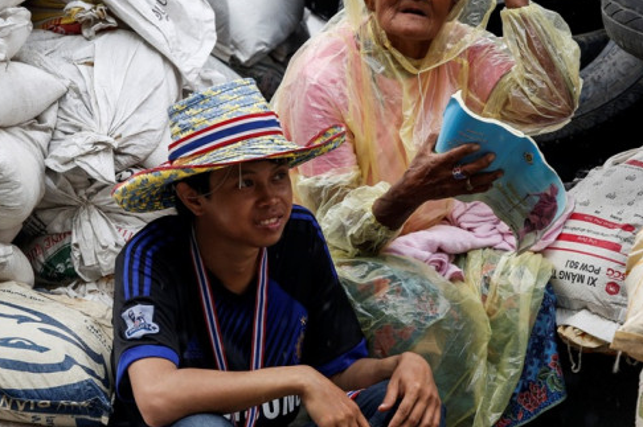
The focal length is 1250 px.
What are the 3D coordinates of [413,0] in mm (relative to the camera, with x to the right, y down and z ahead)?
(278, -644, 3765)

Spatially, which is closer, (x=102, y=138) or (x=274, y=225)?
(x=274, y=225)

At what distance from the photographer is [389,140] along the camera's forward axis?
375 cm

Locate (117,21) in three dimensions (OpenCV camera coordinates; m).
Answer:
(-0.65, -0.61, 4.01)

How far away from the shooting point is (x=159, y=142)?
3811mm

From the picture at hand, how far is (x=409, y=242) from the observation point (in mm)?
3596

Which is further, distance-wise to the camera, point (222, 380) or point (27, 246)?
point (27, 246)

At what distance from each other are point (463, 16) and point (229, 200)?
1.42 metres

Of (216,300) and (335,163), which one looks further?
(335,163)

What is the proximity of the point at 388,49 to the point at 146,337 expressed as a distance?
1410 millimetres

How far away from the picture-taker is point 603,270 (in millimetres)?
3481

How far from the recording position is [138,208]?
10.1 feet

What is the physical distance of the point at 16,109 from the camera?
3.49 metres

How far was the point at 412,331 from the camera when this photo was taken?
3.36 meters

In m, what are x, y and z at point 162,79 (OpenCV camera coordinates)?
(-0.50, -0.42, 3.95)

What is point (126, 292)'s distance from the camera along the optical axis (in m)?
2.86

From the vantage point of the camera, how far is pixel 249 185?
2.92m

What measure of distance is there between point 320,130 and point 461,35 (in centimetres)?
59

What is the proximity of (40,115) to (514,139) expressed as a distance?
142 centimetres

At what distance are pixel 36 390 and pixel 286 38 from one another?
8.51ft

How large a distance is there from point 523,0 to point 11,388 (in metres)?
1.90
